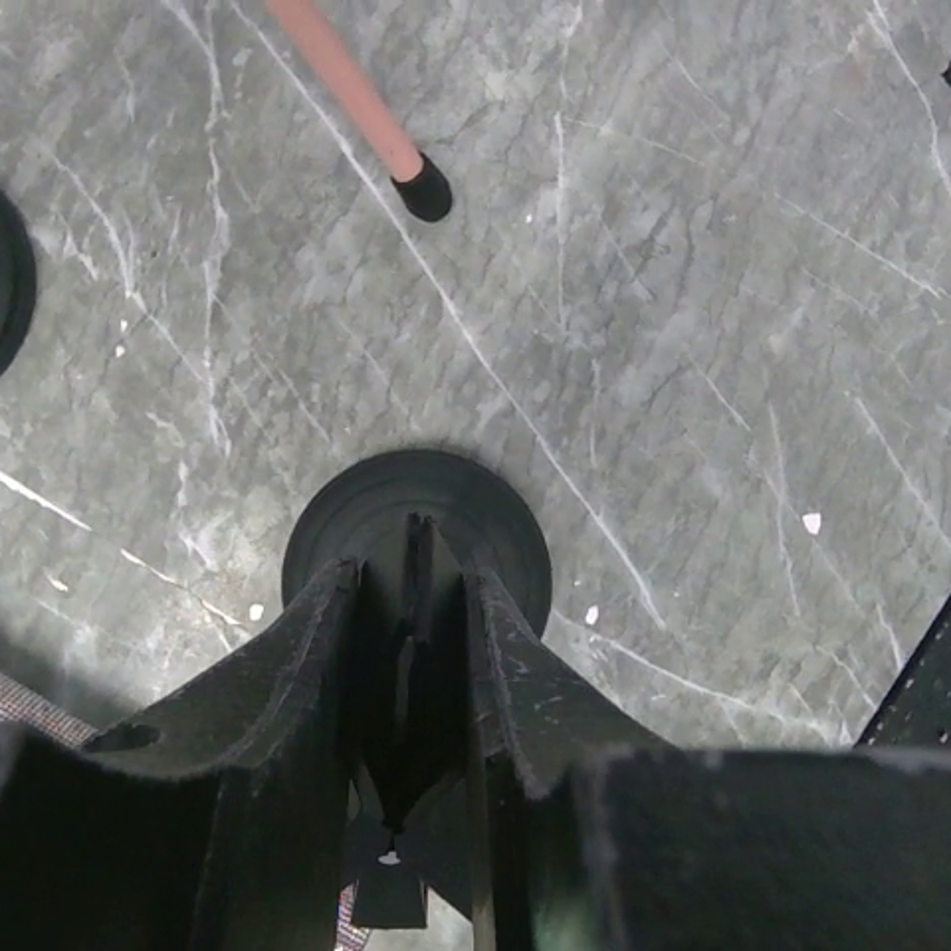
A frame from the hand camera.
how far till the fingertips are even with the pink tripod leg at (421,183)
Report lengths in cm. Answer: 22.3 centimeters
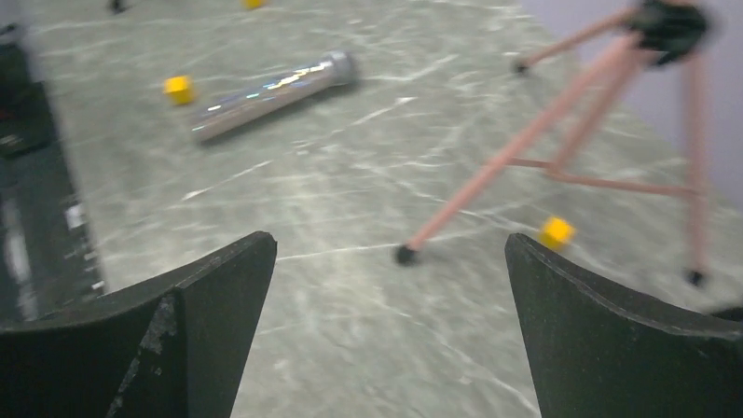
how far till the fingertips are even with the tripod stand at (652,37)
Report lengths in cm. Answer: 18.4 centimeters
